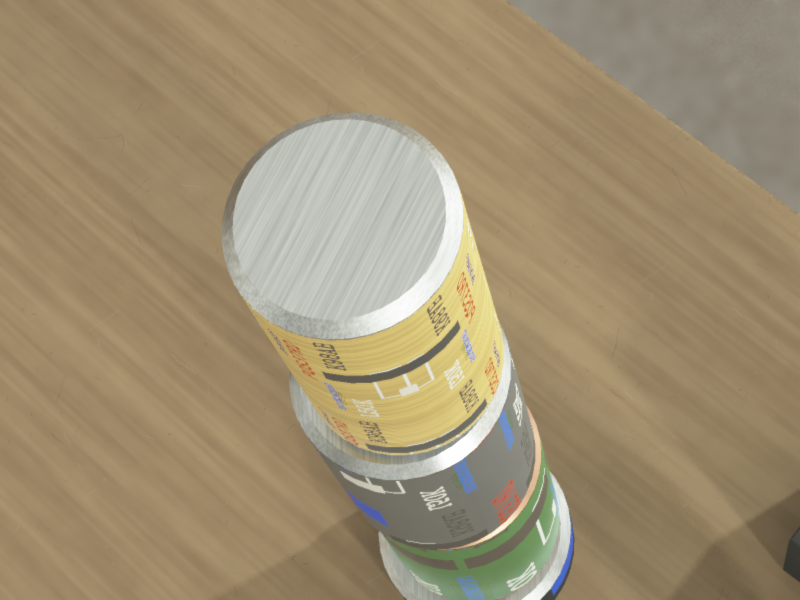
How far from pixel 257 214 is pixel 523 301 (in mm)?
396

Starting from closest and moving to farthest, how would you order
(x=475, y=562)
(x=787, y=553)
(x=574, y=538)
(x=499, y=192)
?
(x=475, y=562) < (x=787, y=553) < (x=574, y=538) < (x=499, y=192)

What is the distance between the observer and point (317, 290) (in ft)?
1.593

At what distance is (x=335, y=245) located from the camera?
19.26 inches

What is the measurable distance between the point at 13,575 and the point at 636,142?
36.3cm

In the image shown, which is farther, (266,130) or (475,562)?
(266,130)

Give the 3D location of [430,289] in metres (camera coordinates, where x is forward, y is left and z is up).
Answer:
(0.484, -0.008, 0.003)

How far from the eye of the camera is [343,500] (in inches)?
33.77

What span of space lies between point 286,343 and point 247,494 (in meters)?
0.373

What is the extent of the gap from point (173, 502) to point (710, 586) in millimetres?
252

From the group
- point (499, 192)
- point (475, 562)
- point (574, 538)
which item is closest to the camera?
point (475, 562)

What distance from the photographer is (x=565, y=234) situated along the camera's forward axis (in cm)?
88.7

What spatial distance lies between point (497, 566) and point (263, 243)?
0.938 feet

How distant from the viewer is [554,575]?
79.8cm

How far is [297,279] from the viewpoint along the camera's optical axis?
0.488m

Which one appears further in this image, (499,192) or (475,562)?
(499,192)

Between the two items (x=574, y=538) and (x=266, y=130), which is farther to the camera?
(x=266, y=130)

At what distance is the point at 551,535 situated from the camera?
77.9 centimetres

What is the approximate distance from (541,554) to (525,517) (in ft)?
0.230

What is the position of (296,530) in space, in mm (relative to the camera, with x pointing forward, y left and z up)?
(856, 48, -107)

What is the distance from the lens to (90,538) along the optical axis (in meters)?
0.870

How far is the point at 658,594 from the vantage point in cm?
82.1

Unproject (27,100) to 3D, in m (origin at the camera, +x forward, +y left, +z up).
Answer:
(0.958, 0.193, 0.104)
